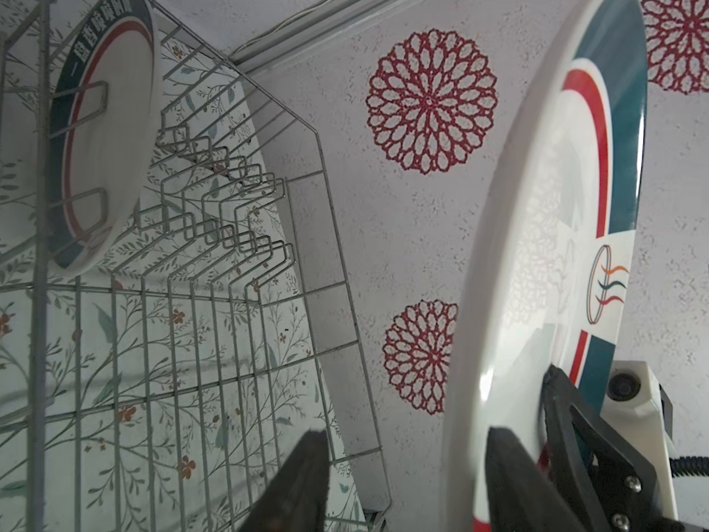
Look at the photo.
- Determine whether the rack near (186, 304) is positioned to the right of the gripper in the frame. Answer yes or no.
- No
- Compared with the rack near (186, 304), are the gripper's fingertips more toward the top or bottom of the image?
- Bottom
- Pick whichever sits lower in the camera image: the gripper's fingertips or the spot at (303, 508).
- The spot at (303, 508)
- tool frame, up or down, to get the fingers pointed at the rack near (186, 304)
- Down
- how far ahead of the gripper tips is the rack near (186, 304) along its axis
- 27 centimeters
